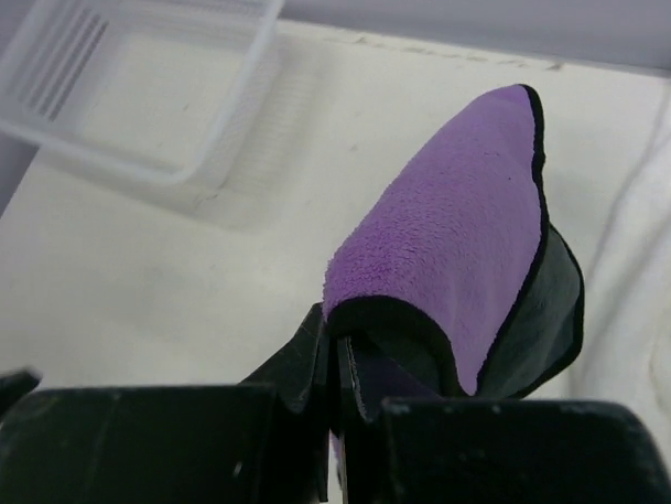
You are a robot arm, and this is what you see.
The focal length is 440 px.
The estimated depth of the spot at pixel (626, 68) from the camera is 46.6 centimetres.
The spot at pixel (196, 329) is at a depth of 49.4 centimetres.
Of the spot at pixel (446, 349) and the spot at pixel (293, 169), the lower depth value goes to the spot at pixel (446, 349).
